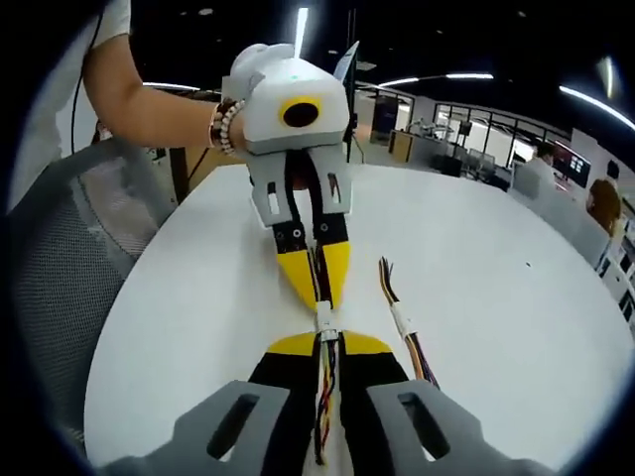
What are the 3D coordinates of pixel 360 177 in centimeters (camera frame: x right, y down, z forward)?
(8.7, -15.7, 49.0)

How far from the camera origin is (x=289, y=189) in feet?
0.522

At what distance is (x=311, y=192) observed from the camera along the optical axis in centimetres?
17.2

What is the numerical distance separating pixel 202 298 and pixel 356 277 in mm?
147

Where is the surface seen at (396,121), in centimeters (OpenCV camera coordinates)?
(201.1, -337.9, 496.7)

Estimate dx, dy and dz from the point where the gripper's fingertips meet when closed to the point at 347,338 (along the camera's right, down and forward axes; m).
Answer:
(0.001, -0.004, -0.025)

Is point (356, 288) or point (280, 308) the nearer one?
point (280, 308)

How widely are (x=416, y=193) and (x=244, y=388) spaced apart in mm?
474

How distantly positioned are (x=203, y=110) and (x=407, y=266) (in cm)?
29.5

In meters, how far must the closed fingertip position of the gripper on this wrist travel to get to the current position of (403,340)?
0.058

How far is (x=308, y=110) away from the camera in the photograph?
0.112 meters

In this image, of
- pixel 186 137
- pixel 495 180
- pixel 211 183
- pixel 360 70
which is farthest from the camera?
pixel 360 70

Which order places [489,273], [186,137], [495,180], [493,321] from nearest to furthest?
[493,321]
[186,137]
[489,273]
[495,180]

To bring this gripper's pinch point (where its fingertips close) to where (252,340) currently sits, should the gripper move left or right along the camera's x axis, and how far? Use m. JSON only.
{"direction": "left", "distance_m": 0.065}

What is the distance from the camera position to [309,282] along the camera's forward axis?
147 mm

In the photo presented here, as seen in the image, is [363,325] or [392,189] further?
[392,189]

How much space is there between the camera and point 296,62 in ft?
0.333

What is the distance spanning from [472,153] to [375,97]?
9.927 feet

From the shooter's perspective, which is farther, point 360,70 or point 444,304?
point 360,70

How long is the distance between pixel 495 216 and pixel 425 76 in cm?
579.3

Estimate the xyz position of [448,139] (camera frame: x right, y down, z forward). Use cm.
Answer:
(325.3, -268.1, 432.6)

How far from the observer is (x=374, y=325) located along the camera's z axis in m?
0.156

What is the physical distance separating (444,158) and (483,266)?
503.6 cm

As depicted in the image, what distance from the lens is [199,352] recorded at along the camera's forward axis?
118 mm

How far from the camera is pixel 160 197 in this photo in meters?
0.264

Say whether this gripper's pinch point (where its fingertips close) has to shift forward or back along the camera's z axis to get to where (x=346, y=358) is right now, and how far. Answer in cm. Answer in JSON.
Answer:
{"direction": "back", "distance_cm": 4.9}

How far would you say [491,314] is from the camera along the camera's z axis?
6.30 inches
